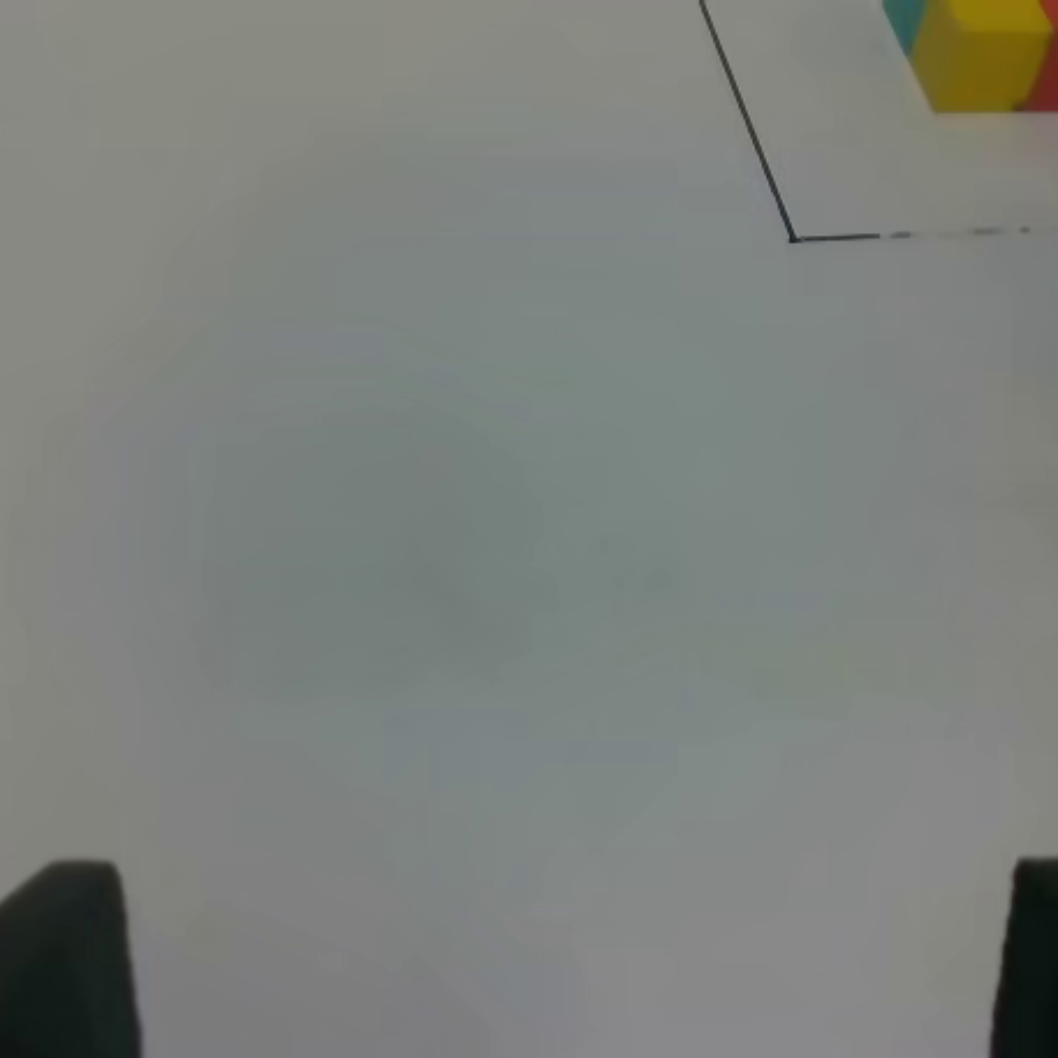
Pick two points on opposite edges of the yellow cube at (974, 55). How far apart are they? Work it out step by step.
True span ~ 5.3 cm
Opposite edges: (910, 55), (1045, 55)
Span in the image = 1045 - 910 = 135 px
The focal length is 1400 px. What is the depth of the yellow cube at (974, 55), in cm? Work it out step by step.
Distance from the camera = focal length * true span / span in the image = 1400 * 5.3 / 135 = 55.0 cm
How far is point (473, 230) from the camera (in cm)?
51.4
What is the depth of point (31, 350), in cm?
46.5
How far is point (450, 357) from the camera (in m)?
0.48
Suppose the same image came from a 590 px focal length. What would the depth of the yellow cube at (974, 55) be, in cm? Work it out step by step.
Distance from the camera = focal length * true span / span in the image = 590 * 5.3 / 135 = 23.2 cm
